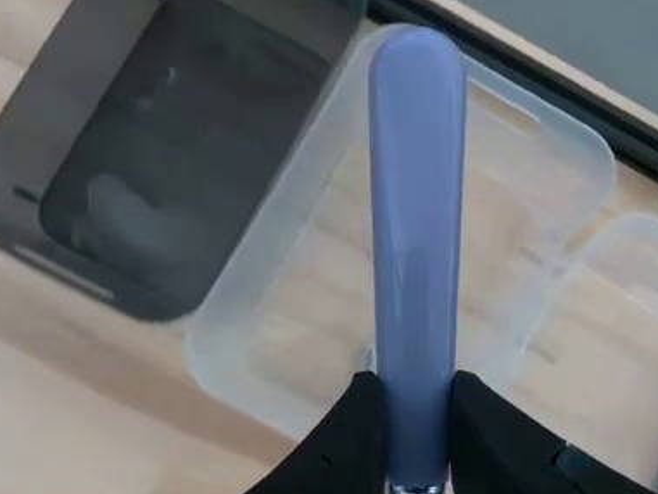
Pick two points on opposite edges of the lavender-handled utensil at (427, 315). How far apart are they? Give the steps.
Physical size ≈ 1.4 cm
Opposite edges: (375, 315), (456, 315)
Size in pixels = 456 − 375 = 81 px
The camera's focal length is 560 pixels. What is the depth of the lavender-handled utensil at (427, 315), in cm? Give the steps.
Distance from the camera = focal length × physical size / size in pixels = 560 × 1.4 / 81 = 9.7 cm
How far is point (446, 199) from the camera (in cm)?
9.6
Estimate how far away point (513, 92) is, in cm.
27.4
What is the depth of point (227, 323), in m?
0.323
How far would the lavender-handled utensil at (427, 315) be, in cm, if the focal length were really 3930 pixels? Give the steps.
Distance from the camera = focal length × physical size / size in pixels = 3930 × 1.4 / 81 = 67.9 cm
